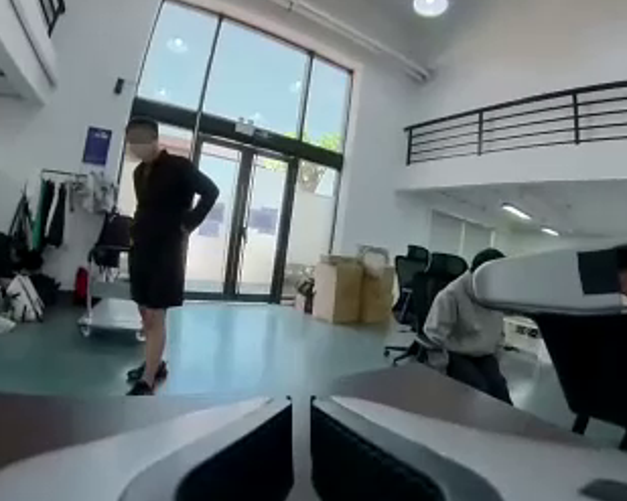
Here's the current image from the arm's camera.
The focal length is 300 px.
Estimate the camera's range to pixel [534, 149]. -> approximately 145 inches
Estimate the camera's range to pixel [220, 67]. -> approximately 160 inches
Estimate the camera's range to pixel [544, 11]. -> approximately 133 inches
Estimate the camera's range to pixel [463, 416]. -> approximately 25 inches
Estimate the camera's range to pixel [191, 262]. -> approximately 164 inches
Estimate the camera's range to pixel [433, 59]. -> approximately 208 inches
